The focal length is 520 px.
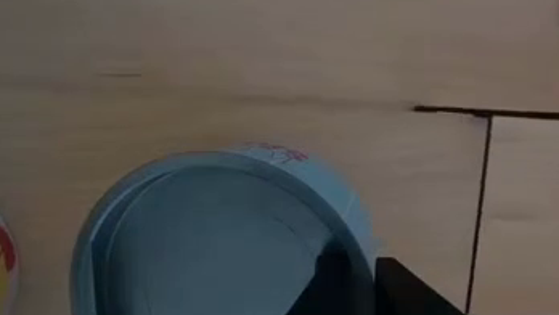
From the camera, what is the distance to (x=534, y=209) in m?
0.221

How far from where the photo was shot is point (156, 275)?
11.8 centimetres

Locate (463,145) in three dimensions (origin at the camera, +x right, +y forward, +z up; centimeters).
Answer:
(7.7, 21.1, 0.5)

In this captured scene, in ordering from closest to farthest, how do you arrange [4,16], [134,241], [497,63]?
[134,241]
[4,16]
[497,63]

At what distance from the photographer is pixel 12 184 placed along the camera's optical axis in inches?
7.31

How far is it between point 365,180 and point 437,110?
0.042 m

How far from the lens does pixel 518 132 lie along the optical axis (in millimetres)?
216

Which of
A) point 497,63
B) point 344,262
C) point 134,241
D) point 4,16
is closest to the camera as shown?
point 344,262

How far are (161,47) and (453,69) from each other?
113 millimetres

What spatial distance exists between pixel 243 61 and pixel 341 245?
107 mm

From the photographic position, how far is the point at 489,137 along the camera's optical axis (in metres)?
0.214

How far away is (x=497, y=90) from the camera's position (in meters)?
0.212

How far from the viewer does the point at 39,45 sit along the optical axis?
183mm

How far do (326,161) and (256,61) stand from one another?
0.150ft

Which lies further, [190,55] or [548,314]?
[548,314]

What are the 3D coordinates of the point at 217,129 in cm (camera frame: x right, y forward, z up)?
(-2.2, 19.5, 1.0)

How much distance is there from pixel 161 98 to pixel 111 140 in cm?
2.3

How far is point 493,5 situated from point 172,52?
0.419 ft

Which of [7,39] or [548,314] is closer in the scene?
[7,39]

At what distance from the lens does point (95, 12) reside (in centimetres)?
18.5

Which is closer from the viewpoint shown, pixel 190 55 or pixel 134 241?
pixel 134 241

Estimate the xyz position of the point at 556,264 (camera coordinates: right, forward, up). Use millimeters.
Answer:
(128, 226, -49)

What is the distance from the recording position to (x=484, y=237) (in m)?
0.218
